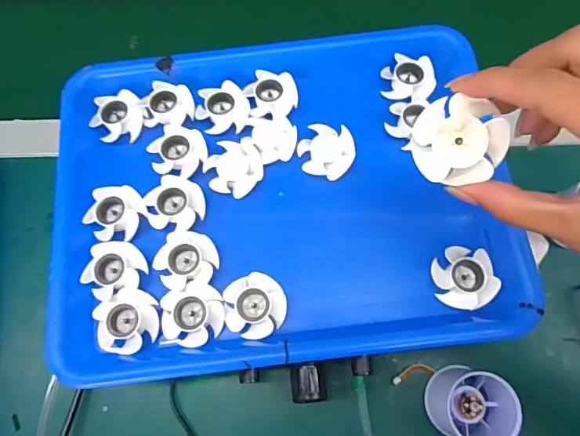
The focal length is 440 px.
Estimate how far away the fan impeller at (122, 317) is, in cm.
31.1
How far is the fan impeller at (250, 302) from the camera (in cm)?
31.2
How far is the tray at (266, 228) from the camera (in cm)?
33.7
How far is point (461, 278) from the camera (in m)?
0.302
